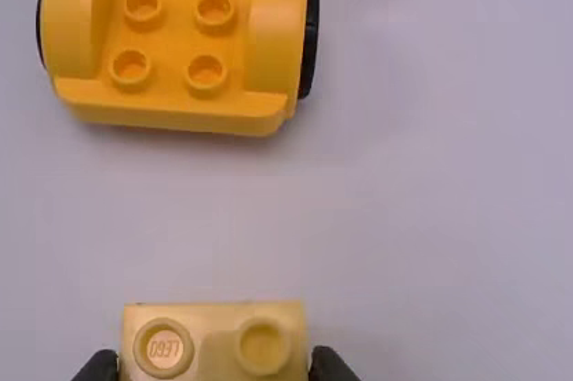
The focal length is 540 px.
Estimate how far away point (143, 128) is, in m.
0.14
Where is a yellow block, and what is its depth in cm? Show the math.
Position in the image: (171, 32)
Edge pixels: (42, 14), (303, 32)
Span in pixels = sqrt((303 - 42)^2 + (32 - 14)^2) = 262 px
Physical span: about 5.4 cm
Depth = focal length * physical span / span in pixels = 540 * 5.4 / 262 = 11.1 cm
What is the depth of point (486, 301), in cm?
11.7
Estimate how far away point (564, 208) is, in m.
0.12
